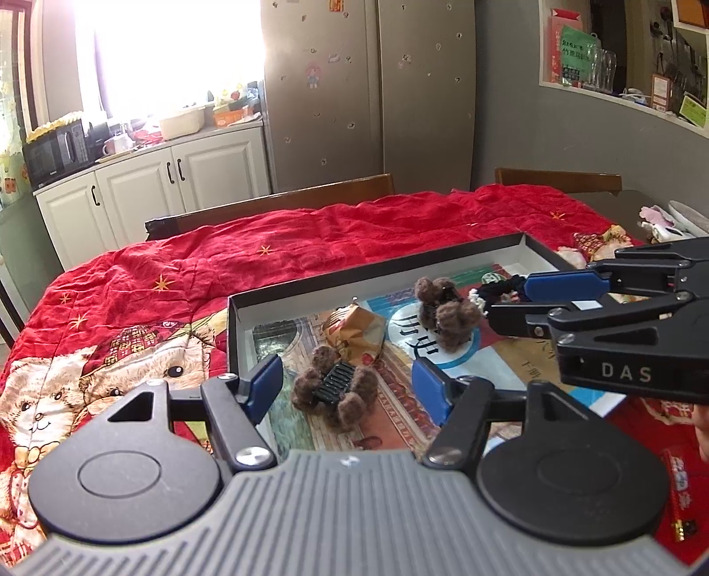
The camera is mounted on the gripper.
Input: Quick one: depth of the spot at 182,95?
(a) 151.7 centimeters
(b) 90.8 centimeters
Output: a
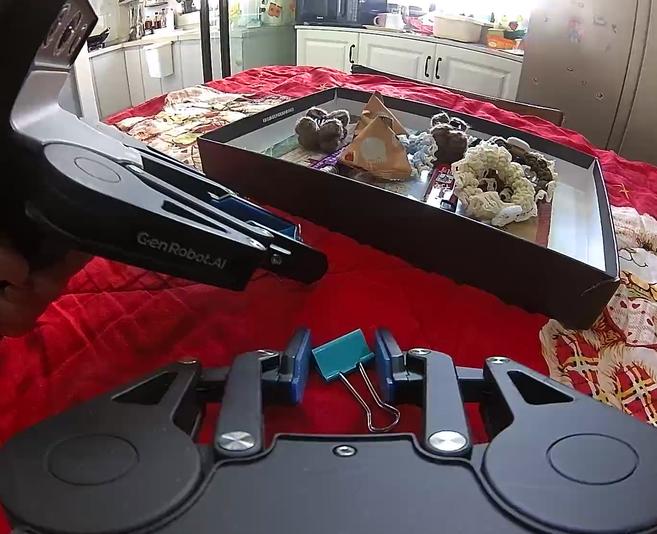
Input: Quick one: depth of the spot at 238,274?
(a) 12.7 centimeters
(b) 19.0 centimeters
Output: a
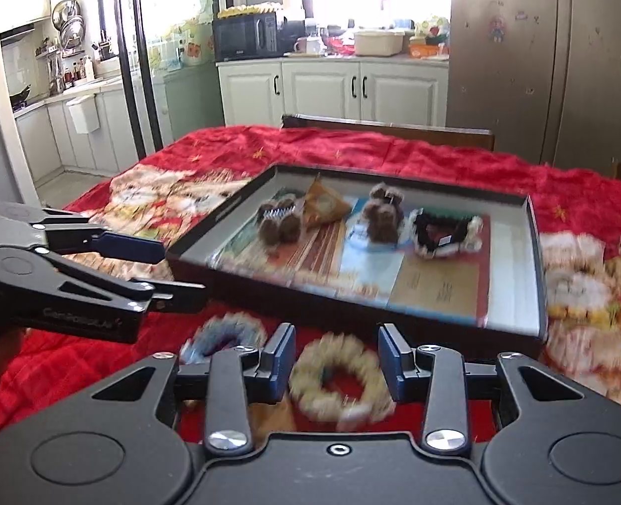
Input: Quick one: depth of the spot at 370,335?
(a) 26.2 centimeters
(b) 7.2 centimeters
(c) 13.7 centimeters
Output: a
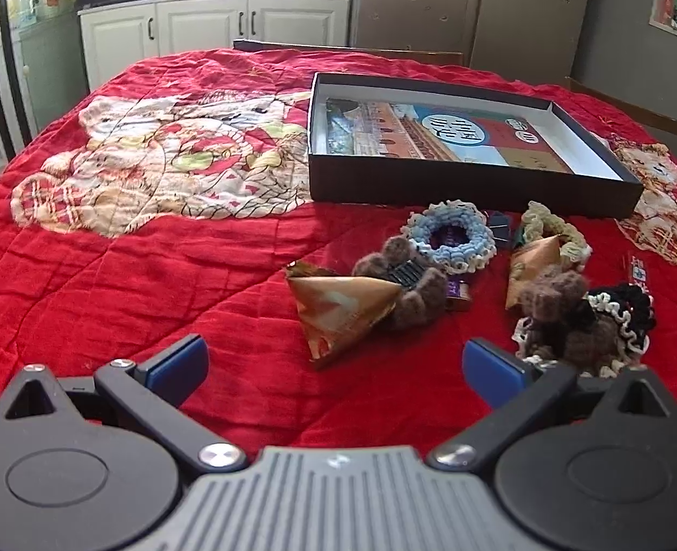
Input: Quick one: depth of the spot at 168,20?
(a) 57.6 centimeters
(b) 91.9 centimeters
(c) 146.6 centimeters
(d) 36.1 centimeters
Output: c
